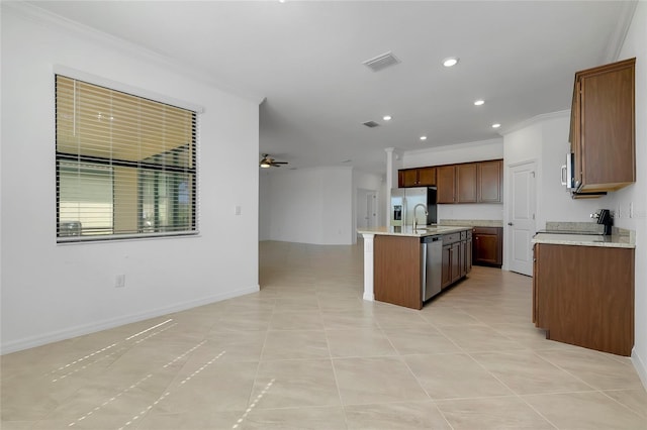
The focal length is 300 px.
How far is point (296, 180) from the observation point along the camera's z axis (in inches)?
428

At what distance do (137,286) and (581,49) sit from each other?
506cm

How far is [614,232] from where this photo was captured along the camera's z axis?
10.6 feet

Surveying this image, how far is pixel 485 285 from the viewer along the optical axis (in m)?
4.66

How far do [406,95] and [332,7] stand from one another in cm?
205

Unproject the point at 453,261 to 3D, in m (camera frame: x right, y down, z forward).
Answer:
(1.92, 0.70, 4.39)

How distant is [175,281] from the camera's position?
131 inches

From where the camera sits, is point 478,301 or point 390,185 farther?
point 390,185

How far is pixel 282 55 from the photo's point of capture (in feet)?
10.0

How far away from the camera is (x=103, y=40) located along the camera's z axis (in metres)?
2.77

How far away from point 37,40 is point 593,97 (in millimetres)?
4576

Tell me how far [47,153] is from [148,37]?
4.50ft

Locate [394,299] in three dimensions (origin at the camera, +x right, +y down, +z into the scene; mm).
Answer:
(882, 1044, 3674)

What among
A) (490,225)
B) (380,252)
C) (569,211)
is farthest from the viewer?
(490,225)

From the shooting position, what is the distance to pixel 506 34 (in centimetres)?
270

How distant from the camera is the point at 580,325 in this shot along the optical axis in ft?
8.18

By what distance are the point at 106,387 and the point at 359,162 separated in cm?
826

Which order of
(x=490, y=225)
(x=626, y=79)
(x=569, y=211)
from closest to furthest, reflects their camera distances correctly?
(x=626, y=79) < (x=569, y=211) < (x=490, y=225)

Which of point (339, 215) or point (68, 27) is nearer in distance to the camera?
point (68, 27)

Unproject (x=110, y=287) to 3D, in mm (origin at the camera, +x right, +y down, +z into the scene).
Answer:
(-2053, 697, 2865)

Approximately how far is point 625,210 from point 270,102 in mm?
4196

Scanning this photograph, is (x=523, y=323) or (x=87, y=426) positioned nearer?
(x=87, y=426)

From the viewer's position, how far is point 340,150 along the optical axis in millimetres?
7633
